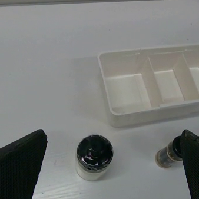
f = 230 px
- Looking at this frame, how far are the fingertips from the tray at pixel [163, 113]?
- 353 millimetres away.
